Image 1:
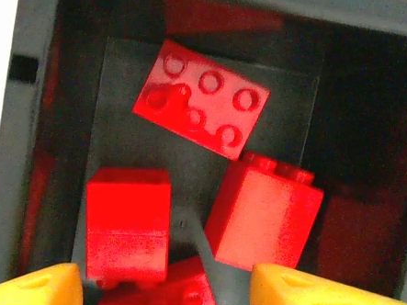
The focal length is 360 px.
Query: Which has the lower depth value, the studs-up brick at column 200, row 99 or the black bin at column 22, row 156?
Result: It's the black bin.
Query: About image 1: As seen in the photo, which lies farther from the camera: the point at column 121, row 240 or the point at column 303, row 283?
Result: The point at column 121, row 240 is the farther one.
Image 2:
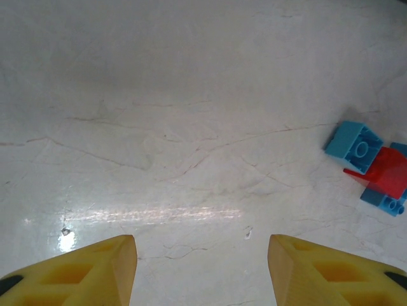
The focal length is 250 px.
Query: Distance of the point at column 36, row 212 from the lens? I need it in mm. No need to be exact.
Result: Somewhere near 149 mm.
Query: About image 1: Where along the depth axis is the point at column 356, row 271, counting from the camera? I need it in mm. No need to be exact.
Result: About 121 mm.
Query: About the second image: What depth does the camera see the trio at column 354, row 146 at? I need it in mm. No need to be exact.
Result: 195 mm.
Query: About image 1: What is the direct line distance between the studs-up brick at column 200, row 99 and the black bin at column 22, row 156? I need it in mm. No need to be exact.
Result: It comes to 75 mm.
